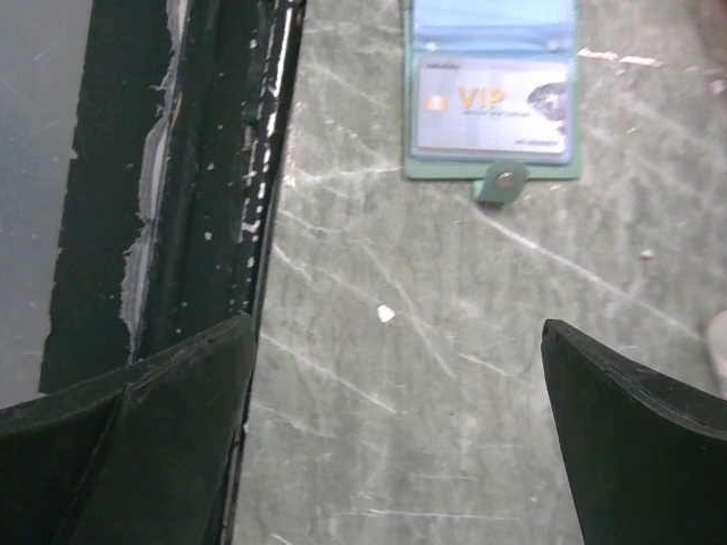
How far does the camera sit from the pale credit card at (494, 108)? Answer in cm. 27.9cm
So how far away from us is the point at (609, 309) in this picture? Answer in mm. 280mm
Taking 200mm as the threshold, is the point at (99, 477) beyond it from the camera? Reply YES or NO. NO
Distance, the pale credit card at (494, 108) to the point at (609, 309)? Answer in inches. 5.4in
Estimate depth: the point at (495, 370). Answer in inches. 11.3in
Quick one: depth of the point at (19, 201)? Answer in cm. 31.0cm
